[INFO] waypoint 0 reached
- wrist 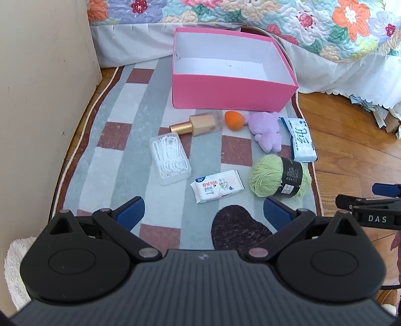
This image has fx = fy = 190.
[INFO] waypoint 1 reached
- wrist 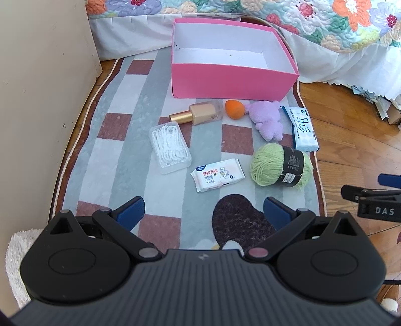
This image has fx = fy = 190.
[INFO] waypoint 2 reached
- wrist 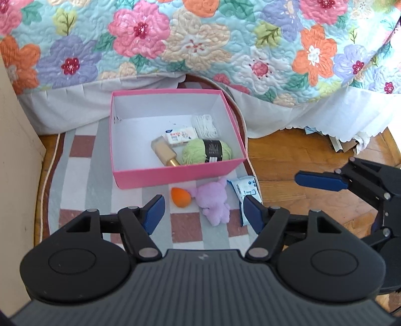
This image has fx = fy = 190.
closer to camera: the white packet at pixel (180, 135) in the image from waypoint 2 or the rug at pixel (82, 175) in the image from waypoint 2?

Pretty sure it's the rug.

